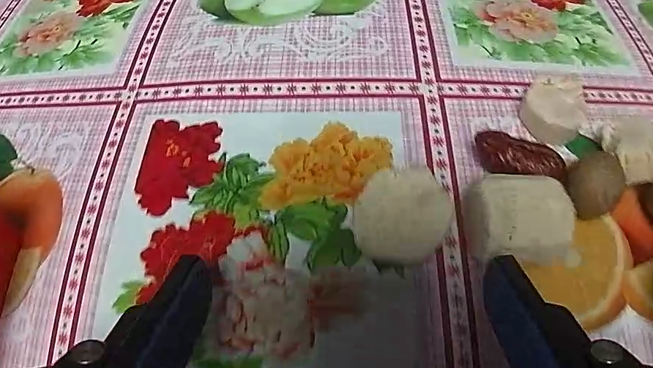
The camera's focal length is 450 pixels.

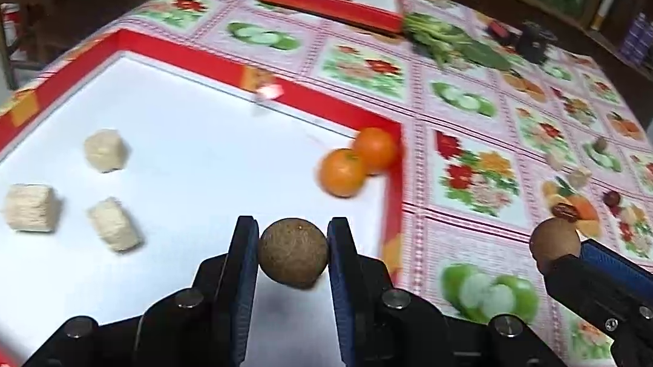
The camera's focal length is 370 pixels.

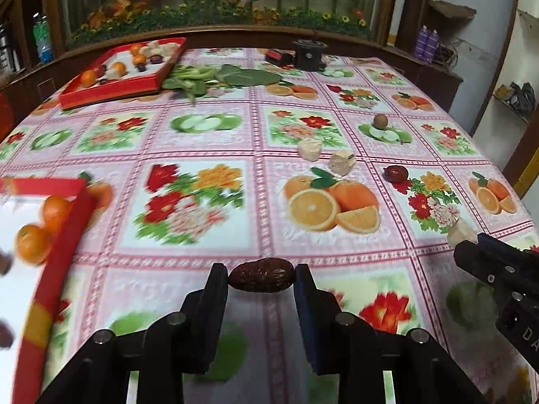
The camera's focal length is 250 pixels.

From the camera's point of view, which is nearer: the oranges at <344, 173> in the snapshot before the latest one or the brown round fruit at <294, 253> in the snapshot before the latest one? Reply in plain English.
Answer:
Closer: the brown round fruit
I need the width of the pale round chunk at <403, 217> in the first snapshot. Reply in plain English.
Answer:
roughly 2.7 centimeters
